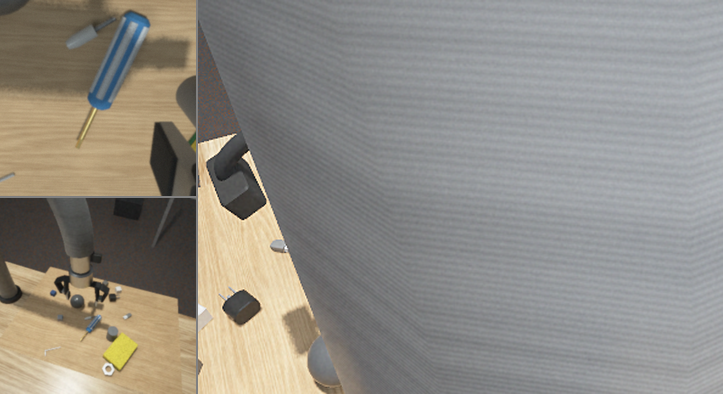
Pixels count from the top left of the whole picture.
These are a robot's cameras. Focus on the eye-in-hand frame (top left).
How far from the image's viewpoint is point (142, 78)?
25.3cm

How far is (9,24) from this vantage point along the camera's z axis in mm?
223

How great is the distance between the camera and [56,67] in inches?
9.52

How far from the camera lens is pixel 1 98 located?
24.9cm

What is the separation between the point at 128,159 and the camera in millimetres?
287

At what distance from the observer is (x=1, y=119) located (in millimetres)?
257

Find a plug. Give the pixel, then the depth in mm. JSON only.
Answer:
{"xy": [86, 34], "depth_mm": 222}

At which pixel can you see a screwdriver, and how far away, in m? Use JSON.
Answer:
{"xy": [116, 65], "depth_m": 0.223}

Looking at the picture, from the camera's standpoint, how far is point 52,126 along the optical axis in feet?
0.870
